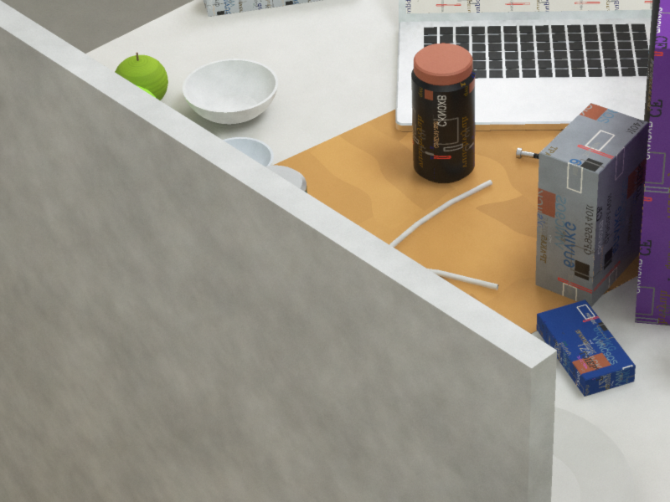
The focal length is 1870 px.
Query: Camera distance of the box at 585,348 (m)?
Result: ~1.77 m
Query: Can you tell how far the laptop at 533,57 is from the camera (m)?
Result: ~2.18 m
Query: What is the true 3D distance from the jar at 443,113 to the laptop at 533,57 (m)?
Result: ~0.27 m
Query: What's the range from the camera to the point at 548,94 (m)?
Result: ~2.12 m
